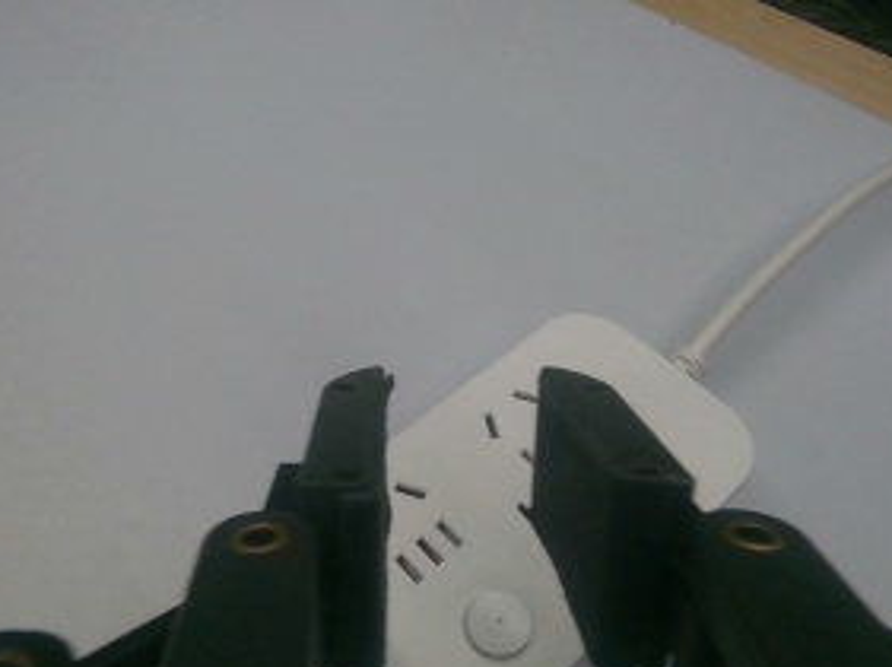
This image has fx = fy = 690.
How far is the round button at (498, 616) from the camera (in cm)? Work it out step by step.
Physical size ≈ 1.4 cm
Edge pixels: (498, 592), (498, 659)
Size in the image = 659 - 592 = 67 px
Distance = focal length * physical size / size in the image = 690 * 1.4 / 67 = 14.4 cm
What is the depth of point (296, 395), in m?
0.22
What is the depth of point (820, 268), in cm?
25.5
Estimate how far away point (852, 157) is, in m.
0.29
